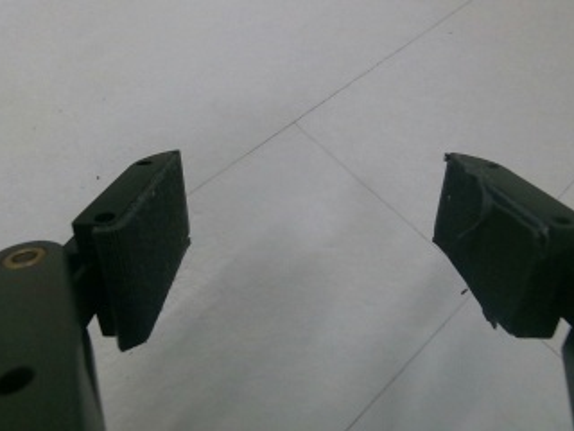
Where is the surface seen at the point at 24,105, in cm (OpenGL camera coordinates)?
(-11.3, 4.8, -16.6)

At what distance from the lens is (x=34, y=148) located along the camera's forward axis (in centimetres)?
15.5

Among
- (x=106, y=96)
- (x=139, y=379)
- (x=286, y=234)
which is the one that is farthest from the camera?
(x=106, y=96)

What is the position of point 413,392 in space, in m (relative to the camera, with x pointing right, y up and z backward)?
(0.037, -0.052, -0.114)

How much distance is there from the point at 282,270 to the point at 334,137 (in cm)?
6.0

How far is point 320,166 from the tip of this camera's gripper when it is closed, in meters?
0.047

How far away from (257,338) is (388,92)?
0.116 meters

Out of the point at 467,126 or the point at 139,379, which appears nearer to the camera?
the point at 139,379

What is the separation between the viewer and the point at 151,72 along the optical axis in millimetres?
176

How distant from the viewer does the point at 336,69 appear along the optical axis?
0.579 feet

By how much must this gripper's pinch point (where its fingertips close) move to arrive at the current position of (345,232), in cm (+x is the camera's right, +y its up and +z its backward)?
(1.6, -1.1, -3.0)

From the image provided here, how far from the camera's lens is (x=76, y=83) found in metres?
0.173

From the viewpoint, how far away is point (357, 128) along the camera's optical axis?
16.0 cm

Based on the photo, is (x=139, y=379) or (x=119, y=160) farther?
(x=119, y=160)

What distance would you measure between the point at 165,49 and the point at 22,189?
0.089m

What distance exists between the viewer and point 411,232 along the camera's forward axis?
138 millimetres

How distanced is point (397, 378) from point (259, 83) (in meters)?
0.129

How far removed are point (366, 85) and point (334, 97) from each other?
16mm

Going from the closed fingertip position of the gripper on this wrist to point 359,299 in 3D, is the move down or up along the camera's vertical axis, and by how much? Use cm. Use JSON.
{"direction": "down", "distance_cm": 3.2}

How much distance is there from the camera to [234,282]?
130mm

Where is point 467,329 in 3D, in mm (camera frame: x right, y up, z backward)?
(57, -36, -122)

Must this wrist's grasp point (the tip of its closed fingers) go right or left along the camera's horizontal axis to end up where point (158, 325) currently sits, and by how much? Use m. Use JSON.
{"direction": "left", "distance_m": 0.045}

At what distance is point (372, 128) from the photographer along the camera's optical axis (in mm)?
160

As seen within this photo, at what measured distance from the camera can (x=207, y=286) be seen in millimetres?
129

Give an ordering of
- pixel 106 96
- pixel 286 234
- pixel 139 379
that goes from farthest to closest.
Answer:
pixel 106 96
pixel 286 234
pixel 139 379

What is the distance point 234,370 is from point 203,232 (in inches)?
1.89

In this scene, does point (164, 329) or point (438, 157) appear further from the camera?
point (438, 157)
